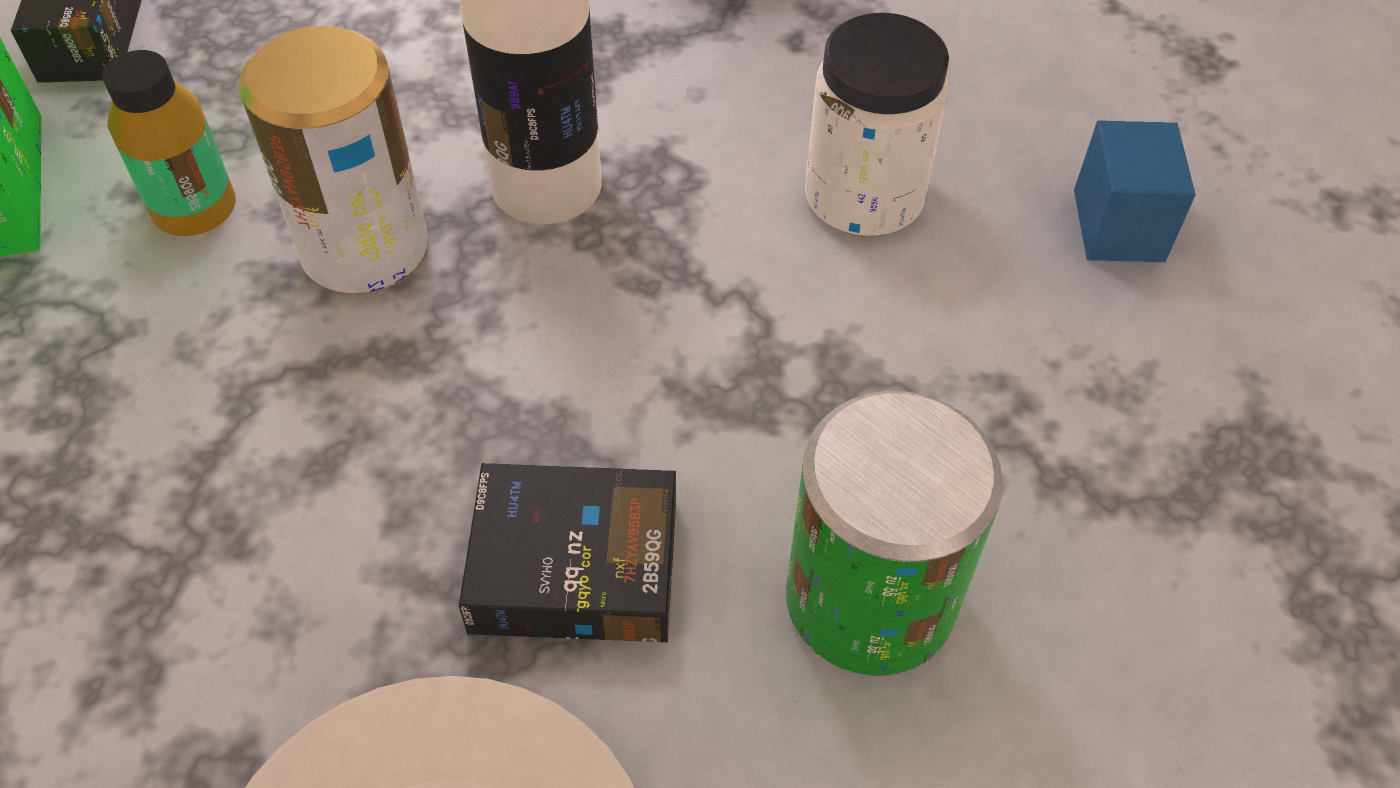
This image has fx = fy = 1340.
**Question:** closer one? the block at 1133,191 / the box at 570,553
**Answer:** The box

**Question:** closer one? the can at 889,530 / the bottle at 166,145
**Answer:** The can

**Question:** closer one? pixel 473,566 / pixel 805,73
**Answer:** Pixel 473,566

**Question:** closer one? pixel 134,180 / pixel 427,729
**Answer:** Pixel 427,729

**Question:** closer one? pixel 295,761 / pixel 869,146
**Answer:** Pixel 295,761

